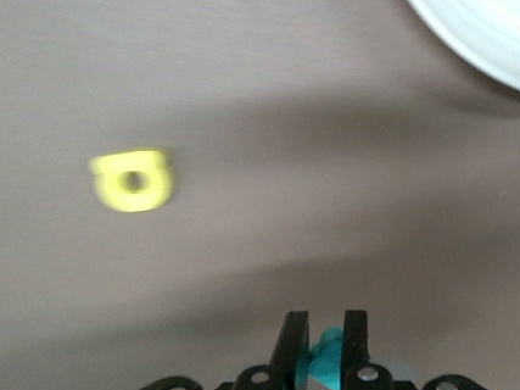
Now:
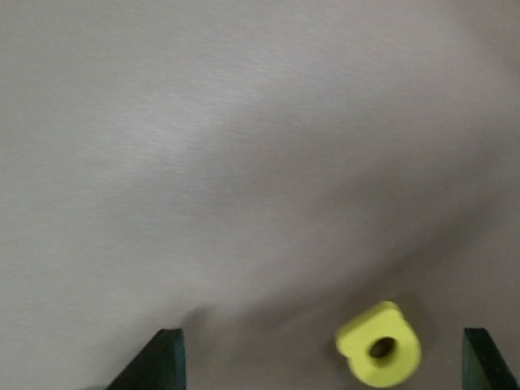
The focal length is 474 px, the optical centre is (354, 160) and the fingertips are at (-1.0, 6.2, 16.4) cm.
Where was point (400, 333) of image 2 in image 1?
[151, 172]
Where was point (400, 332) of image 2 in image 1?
[151, 171]
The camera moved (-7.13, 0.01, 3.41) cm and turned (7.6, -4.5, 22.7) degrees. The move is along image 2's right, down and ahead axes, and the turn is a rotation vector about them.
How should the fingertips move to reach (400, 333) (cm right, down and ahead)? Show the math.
In image 1: (151, 172)
Lens distortion: small
With the camera's turn undone = (151, 172) rotated by (-7.6, 4.5, -22.7) degrees = (221, 303)
Parallax in x = 221 − 400 = -179 px
Pixels from centre = 221 − 354 = -133 px
Depth = (focal length × move right − pixels from centre × move ahead) ÷ parallax = (474 × (-7.13) − (-133) × 3.41) ÷ (-179) = (-3379.62 − (-453.53)) ÷ (-179) = -2926.09 ÷ (-179) = 16.3 cm
Right of the camera = (x − centre x) × depth ÷ focal length = (400 − 354) × 16.3 ÷ 474 = 1.6 cm
Down from the camera = (y − centre y) × depth ÷ focal length = (333 − 160) × 16.3 ÷ 474 = 5.9 cm
From the fingertips = (right, down, depth) − fingertips = (1.6, 5.9, 16.3) − (-1.0, 6.2, 16.4) = (2.6, -0.3, -0.1) cm
Between the fingers? maybe
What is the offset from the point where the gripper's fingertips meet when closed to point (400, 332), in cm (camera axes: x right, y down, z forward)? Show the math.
In image 1: (151, 171)
Lens distortion: small
With the camera's turn undone = (151, 171) rotated by (-7.6, 4.5, -22.7) degrees = (221, 302)
Parallax in x = 221 − 400 = -179 px
Pixels from centre = 221 − 354 = -133 px
Depth = (focal length × move right − pixels from centre × move ahead) ÷ parallax = (474 × (-7.13) − (-133) × 3.41) ÷ (-179) = (-3379.62 − (-453.53)) ÷ (-179) = -2926.09 ÷ (-179) = 16.3 cm
Right of the camera = (x − centre x) × depth ÷ focal length = (400 − 354) × 16.3 ÷ 474 = 1.6 cm
Down from the camera = (y − centre y) × depth ÷ focal length = (332 − 160) × 16.3 ÷ 474 = 5.9 cm
From the fingertips = (right, down, depth) − fingertips = (1.6, 5.9, 16.3) − (-1.0, 6.2, 16.4) = (2.6, -0.3, -0.1) cm
Between the fingers? maybe
